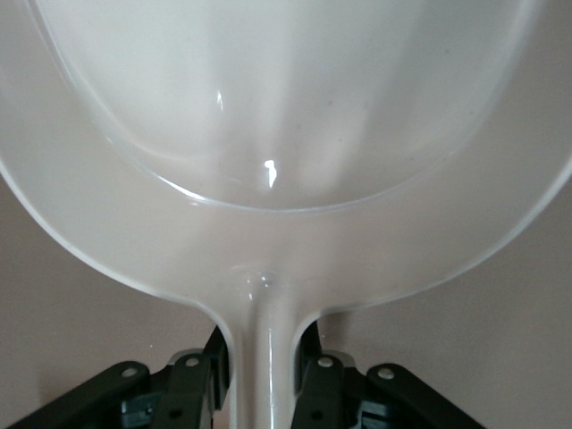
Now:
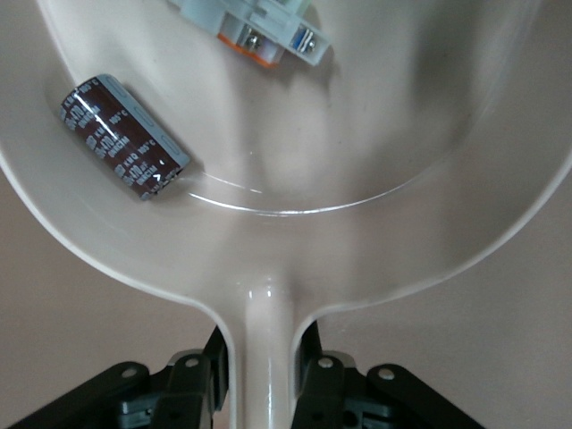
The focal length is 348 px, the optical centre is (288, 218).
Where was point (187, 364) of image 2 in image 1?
on the gripper
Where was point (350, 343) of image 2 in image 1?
hidden
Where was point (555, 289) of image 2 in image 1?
[539, 341]
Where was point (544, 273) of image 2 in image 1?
[534, 324]
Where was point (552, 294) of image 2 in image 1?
[535, 346]
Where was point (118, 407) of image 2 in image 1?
on the gripper
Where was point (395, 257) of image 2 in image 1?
[407, 277]
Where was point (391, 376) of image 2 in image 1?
on the gripper
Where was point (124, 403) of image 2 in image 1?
on the gripper
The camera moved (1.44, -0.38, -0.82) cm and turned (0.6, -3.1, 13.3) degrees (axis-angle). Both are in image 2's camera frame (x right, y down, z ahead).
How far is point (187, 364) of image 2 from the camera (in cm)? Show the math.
In image 1: it moves with the camera, so can't triangulate
Estimated depth ≈ 11.7 cm
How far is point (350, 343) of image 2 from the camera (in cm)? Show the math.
In image 1: hidden, so can't triangulate
Estimated depth ≈ 22.0 cm
